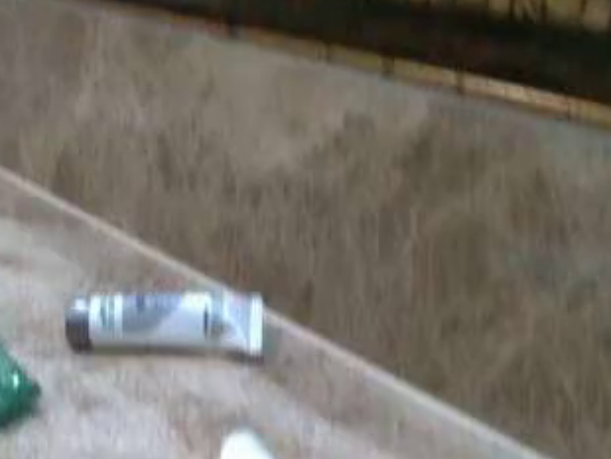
What's the depth to the surface at <81, 329>? No need to be exact.
0.36m
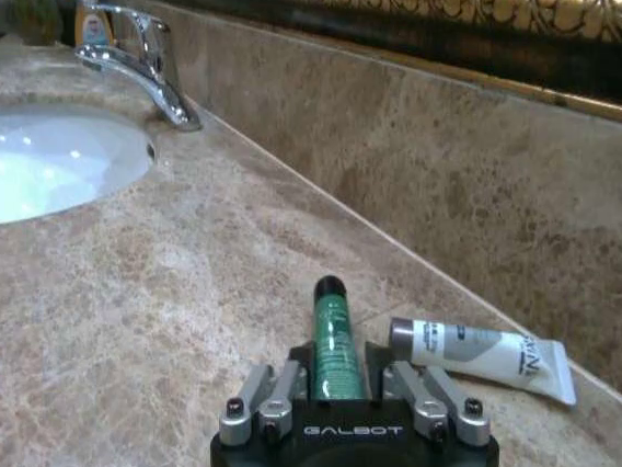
What's the depth to the white tube at <480, 352>? No need to be exact.
0.22m
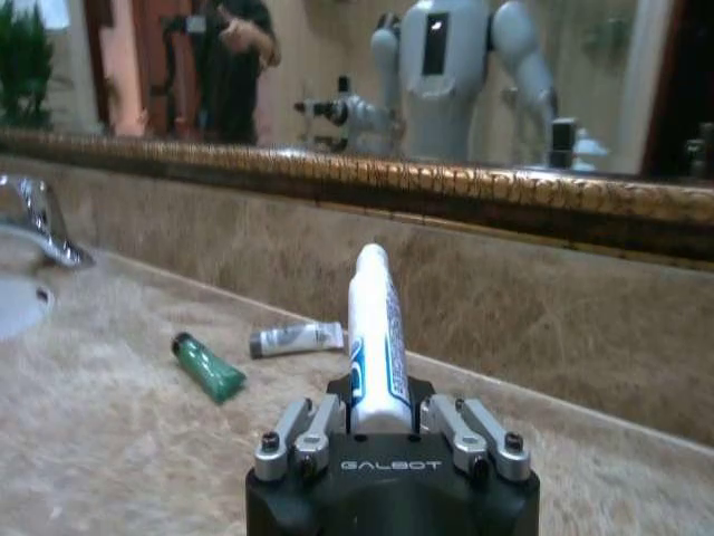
What's the depth to the white tube at <376, 335>? No need to be exact.
0.22m
